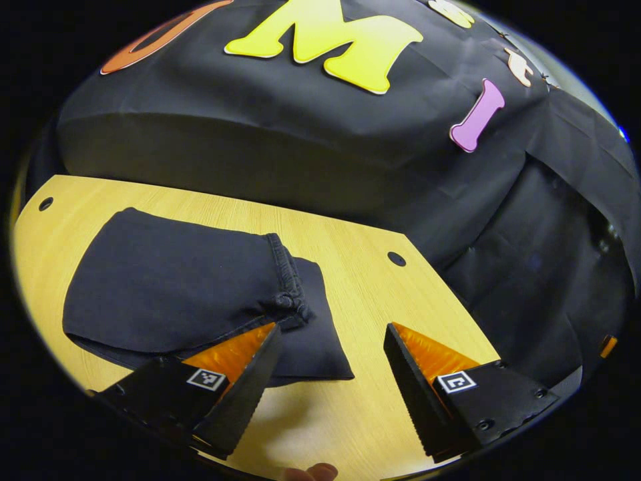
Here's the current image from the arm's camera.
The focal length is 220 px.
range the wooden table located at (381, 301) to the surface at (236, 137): 41.5cm
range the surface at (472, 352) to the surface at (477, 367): 34.8cm
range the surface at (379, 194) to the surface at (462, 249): 55.4cm
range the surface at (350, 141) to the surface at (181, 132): 33.7cm
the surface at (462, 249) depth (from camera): 76.4cm
